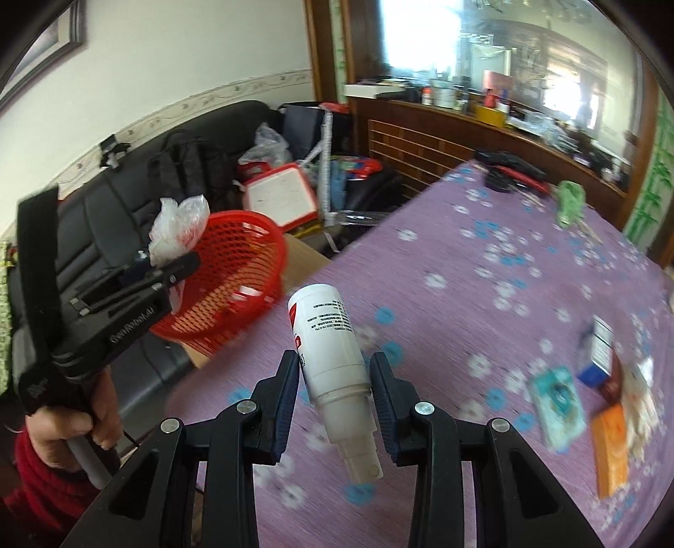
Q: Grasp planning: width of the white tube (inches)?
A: 1.1 inches
